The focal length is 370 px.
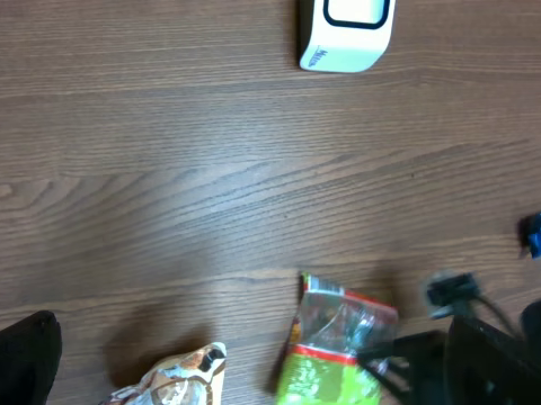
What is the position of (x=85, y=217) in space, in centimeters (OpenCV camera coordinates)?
(-19.4, 1.6, 37.1)

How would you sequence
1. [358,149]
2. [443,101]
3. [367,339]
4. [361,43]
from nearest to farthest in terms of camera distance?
[361,43], [367,339], [358,149], [443,101]

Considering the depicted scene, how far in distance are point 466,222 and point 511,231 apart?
0.072 m

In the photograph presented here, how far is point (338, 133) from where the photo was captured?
448mm

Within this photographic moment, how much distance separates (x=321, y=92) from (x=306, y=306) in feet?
0.834

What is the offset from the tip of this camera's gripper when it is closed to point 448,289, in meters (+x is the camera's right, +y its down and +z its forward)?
(0.169, 0.046, 0.250)

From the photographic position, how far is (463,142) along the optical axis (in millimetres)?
493

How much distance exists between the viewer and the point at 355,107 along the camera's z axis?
17.93 inches

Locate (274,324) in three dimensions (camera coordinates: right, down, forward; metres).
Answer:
(0.004, 0.139, 0.416)

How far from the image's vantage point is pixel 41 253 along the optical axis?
0.358 meters

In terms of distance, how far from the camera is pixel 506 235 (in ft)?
1.655

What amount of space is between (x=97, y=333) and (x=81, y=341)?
17 millimetres

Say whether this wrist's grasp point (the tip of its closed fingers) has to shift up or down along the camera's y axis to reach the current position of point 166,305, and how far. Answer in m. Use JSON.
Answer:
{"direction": "down", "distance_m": 0.077}

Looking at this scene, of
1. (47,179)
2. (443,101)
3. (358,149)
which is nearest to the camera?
(47,179)

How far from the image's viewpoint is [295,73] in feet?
1.434

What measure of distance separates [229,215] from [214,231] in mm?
24

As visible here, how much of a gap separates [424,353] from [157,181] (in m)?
0.313

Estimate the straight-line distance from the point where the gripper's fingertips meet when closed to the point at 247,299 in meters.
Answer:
0.324

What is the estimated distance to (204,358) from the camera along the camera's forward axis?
34.9cm

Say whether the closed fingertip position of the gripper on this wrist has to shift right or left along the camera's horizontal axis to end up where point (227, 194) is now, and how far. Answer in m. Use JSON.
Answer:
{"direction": "left", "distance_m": 0.043}

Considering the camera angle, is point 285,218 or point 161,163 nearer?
point 161,163

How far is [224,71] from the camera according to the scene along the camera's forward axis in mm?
416

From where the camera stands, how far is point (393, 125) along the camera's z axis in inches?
18.43

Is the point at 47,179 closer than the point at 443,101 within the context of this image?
Yes

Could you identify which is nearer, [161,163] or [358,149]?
[161,163]

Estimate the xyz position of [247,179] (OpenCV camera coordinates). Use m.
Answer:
(-0.027, -0.026, 0.416)

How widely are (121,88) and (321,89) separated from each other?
0.757 feet
